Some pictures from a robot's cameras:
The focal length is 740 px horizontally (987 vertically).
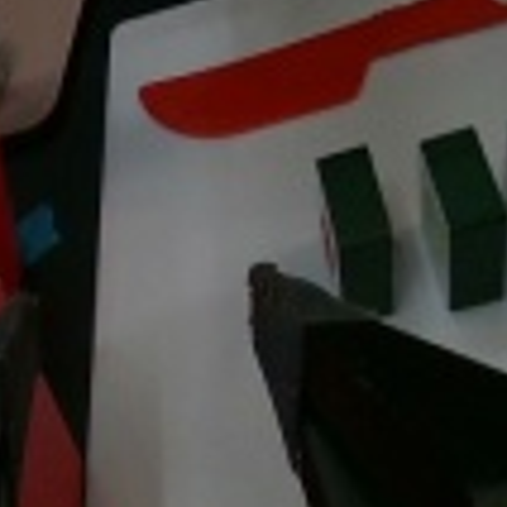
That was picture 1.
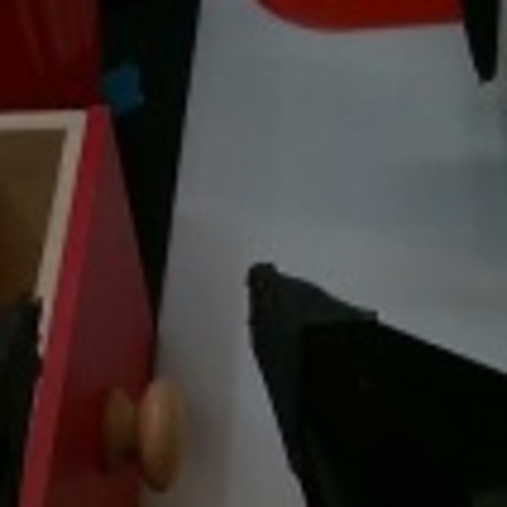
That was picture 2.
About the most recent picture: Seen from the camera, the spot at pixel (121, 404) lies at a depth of 19.6 centimeters.
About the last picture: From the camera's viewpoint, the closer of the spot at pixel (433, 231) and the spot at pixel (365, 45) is the spot at pixel (433, 231).
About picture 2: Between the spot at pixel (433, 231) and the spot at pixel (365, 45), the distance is 8.0 centimeters.
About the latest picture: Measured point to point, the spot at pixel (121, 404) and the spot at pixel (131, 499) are 4.2 centimeters apart.
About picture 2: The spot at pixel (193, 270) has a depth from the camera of 28.1 centimeters.
